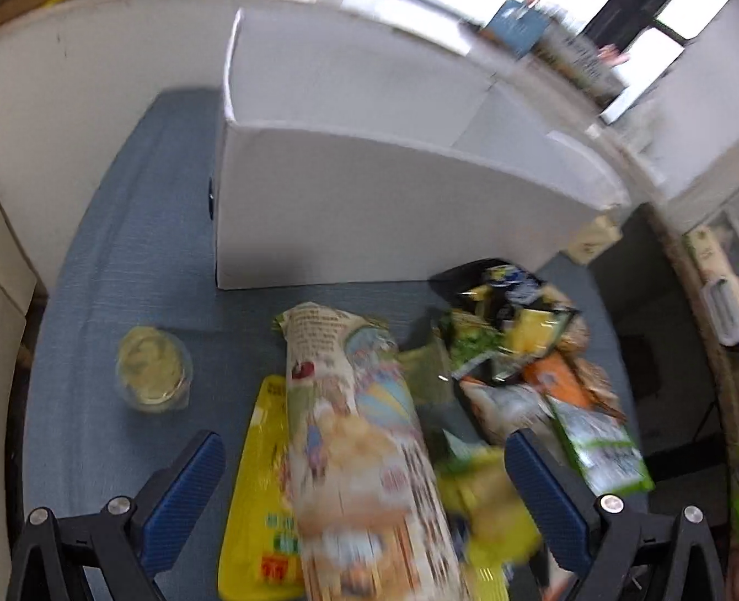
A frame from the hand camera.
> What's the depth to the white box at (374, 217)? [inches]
7.1 in
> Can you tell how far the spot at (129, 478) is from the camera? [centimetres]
12.5 cm
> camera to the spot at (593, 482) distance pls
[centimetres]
13.1 cm
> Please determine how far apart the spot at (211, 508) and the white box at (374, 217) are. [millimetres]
177 mm
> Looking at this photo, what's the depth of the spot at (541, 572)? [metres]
0.125 m
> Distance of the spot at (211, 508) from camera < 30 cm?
yes
